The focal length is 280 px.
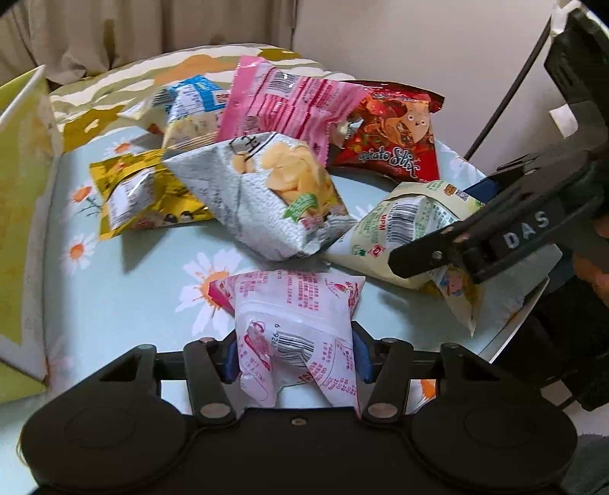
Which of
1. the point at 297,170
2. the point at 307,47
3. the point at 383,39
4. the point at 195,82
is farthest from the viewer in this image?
the point at 307,47

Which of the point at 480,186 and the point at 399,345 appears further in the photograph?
the point at 480,186

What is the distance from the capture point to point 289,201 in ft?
0.457

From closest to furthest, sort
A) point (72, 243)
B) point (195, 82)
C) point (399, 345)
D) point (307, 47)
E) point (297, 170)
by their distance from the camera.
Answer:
point (399, 345), point (297, 170), point (72, 243), point (195, 82), point (307, 47)

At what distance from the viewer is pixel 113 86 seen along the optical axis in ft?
2.221

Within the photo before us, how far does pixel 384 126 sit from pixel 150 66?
3.274 ft

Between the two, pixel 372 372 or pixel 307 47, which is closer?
pixel 372 372

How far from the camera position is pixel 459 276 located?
0.140m

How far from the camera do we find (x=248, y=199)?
5.85 inches

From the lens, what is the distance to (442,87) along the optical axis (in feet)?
2.186

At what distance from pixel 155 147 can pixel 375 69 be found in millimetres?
957

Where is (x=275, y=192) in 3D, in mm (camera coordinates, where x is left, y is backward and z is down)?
(12, -142, -37)

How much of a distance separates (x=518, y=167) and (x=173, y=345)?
0.266 meters

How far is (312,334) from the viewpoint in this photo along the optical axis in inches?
4.71

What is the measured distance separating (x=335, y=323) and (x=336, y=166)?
18.2 centimetres

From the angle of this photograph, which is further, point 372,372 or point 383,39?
point 383,39

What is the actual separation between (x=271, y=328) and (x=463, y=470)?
93 mm

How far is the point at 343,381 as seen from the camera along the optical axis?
0.384 ft

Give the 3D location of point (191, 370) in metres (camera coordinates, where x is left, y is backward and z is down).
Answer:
(0.034, -0.081, 0.033)

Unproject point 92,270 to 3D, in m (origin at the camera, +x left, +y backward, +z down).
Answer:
(0.154, -0.172, 0.005)

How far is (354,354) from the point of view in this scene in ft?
0.400

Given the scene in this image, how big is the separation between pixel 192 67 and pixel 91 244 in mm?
888

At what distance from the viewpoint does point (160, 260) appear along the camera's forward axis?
7.34 inches
